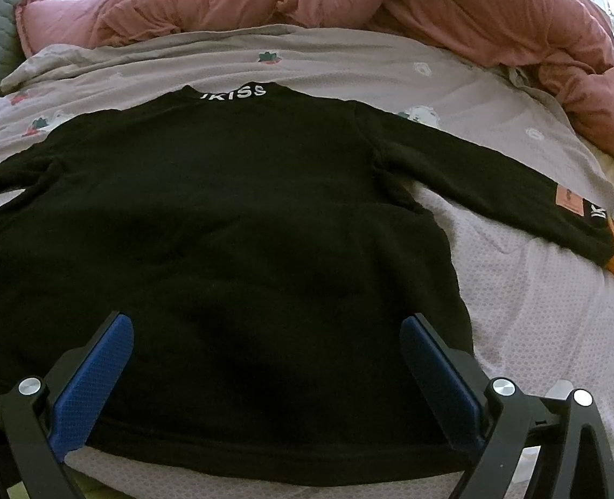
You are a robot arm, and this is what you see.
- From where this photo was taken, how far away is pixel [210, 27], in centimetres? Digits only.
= 56.9
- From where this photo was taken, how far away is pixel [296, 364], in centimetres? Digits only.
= 17.7
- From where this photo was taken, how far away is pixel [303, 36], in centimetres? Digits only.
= 57.2
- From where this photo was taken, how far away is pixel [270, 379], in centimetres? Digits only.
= 17.2
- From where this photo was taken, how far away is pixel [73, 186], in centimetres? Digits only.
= 28.3
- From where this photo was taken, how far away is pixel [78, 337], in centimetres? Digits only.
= 17.4
